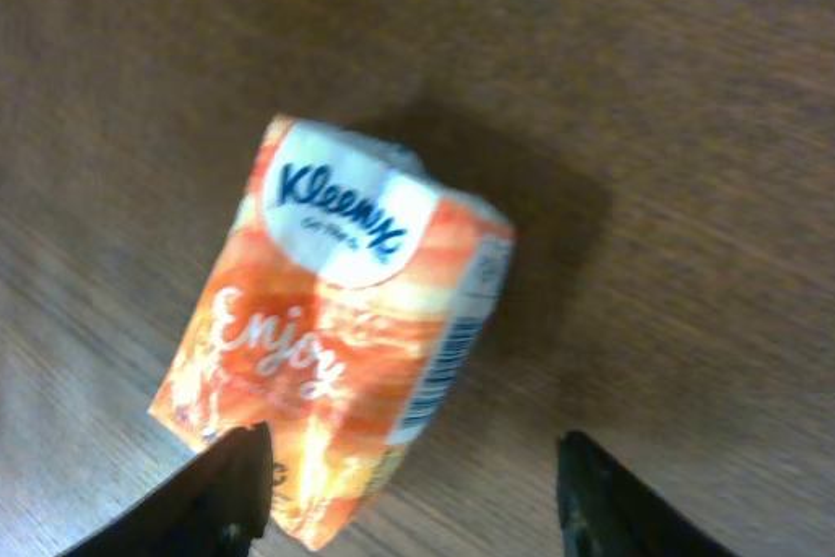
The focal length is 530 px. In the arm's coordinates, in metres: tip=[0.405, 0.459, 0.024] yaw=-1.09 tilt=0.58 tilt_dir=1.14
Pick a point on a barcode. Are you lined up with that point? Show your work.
Barcode: at (460, 336)
Spot straight below the gripper: (420, 442)
Gap right in the picture ≈ 0.009 m
Gap up in the picture ≈ 0.022 m
Picture right, in the arm's axes = (cos(yaw), sin(yaw)) = (cos(-1.09), sin(-1.09)) = (0.462, -0.887)
Picture up, in the arm's axes = (-sin(yaw), cos(yaw)) = (0.887, 0.462)
Move = gap right × picture right + gap up × picture up = 0.009 × (0.462, -0.887) + 0.022 × (0.887, 0.462) = (0.024, 0.002) m
New position = tip + move = (0.405, 0.459) + (0.024, 0.002) = (0.429, 0.461) m
Length of the move = √(0.024² + 0.002²) = 0.024 m
Lined up (within 0.02 m)? 0.024 ≥ 0.02, so no
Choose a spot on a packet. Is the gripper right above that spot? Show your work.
Packet: at (348, 299)
Spot straight below the gripper: (420, 442)
Gap right in the picture ≈ -0.011 m
Gap up in the picture ≈ 0.029 m
Picture right, in the arm's axes = (cos(yaw), sin(yaw)) = (cos(-1.09), sin(-1.09)) = (0.462, -0.887)
Picture up, in the arm's axes = (-sin(yaw), cos(yaw)) = (0.887, 0.462)
Move = gap right × picture right + gap up × picture up = -0.011 × (0.462, -0.887) + 0.029 × (0.887, 0.462) = (0.021, 0.023) m
New position = tip + move = (0.405, 0.459) + (0.021, 0.023) = (0.426, 0.482) m
Length of the move = √(0.021² + 0.023²) = 0.031 m
Lined up (within 0.02 m)? 0.031 ≥ 0.02, so no
